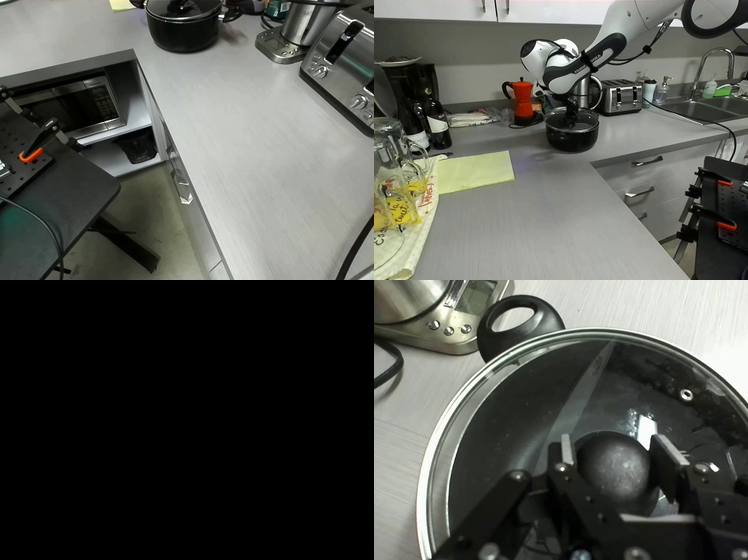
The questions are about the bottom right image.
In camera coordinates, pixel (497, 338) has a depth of 27.2 centimetres.
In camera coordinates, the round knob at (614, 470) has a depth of 15.4 centimetres.
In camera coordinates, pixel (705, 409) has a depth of 21.5 centimetres.
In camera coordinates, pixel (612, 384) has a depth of 22.6 centimetres.
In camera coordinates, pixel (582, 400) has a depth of 22.4 centimetres.
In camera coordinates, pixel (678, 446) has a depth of 21.0 centimetres.
